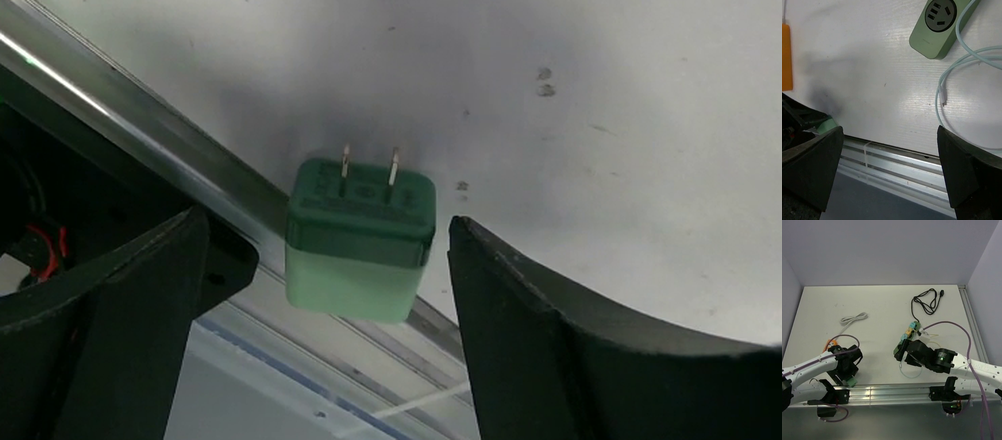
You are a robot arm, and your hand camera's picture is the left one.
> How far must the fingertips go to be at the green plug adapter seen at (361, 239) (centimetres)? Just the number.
1.2
